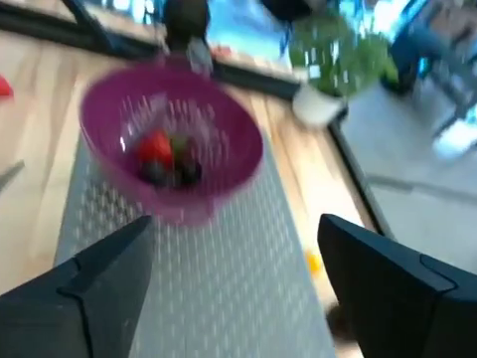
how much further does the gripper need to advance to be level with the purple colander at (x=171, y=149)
193 mm

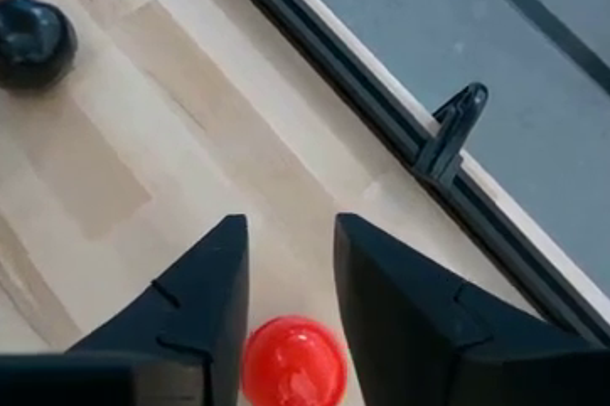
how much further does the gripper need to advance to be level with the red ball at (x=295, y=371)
119 mm

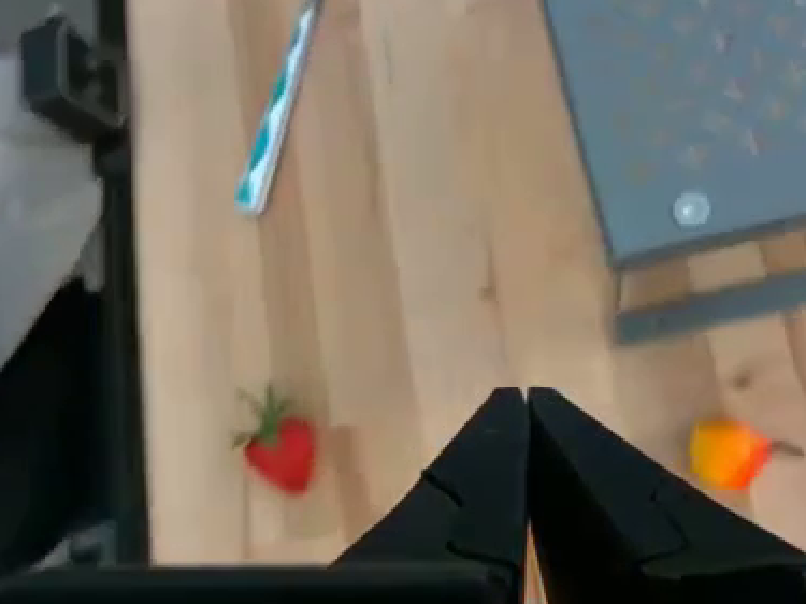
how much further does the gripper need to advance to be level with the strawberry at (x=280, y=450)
168 mm

